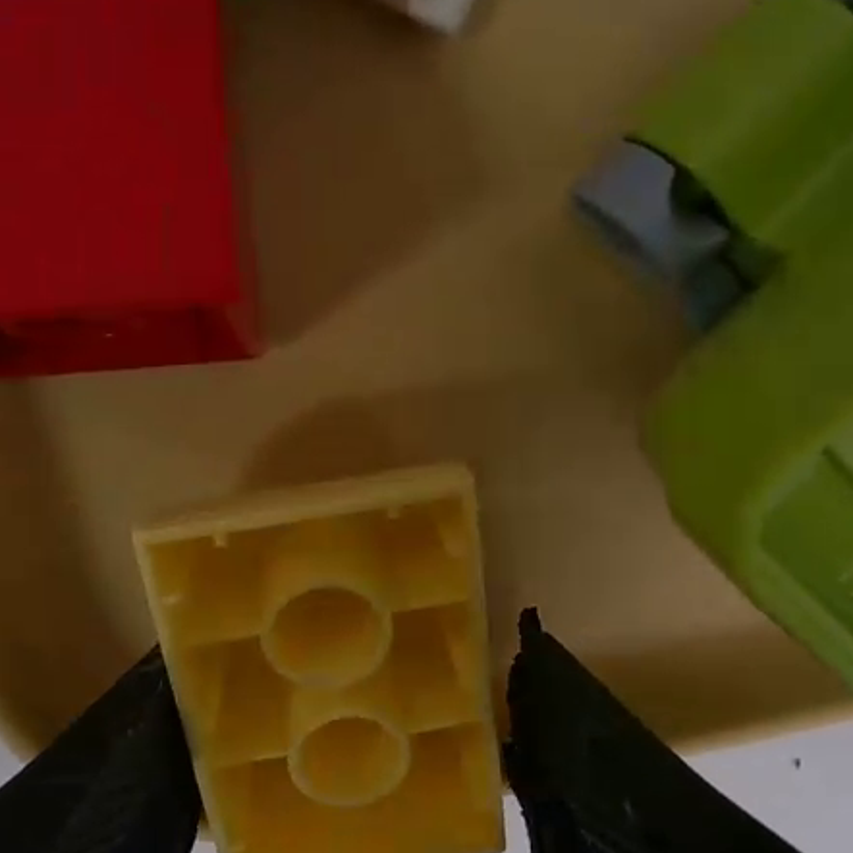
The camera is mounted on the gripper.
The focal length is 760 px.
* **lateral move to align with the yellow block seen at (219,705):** Left: 14 mm
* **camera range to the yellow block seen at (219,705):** 80 mm
